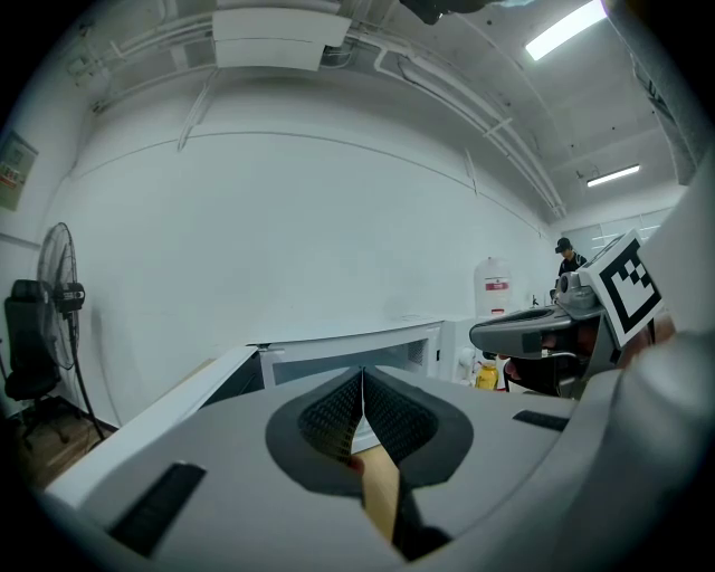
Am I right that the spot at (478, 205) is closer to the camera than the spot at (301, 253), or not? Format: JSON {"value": false}
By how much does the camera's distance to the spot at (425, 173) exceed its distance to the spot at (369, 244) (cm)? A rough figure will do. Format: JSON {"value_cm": 24}
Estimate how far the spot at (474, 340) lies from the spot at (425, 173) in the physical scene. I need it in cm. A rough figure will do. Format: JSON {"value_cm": 152}
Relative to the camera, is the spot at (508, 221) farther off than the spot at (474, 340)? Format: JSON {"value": true}
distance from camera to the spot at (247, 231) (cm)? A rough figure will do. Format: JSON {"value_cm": 75}
